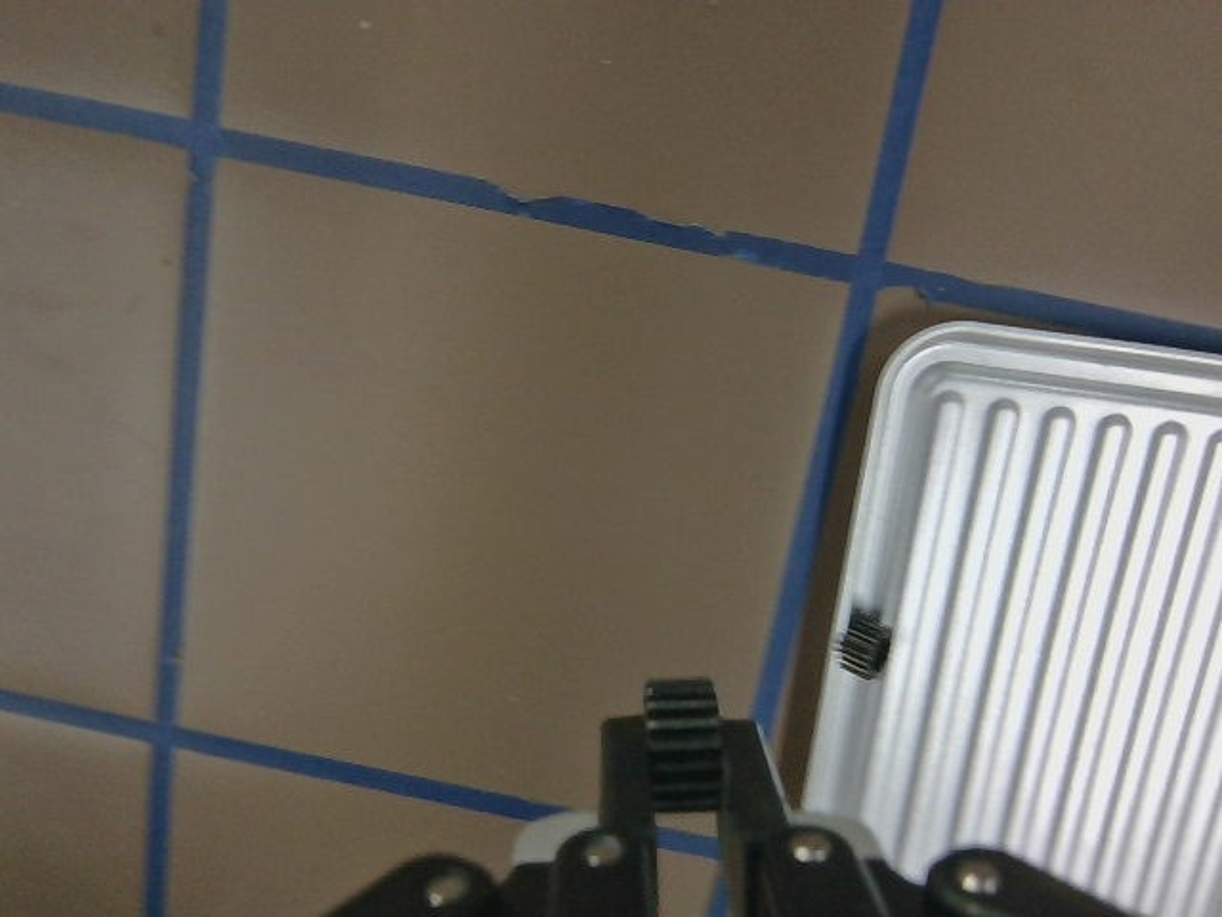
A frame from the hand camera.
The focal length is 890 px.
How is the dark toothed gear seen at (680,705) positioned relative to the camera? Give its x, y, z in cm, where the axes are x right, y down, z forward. 1.1, 4.1, 14.6
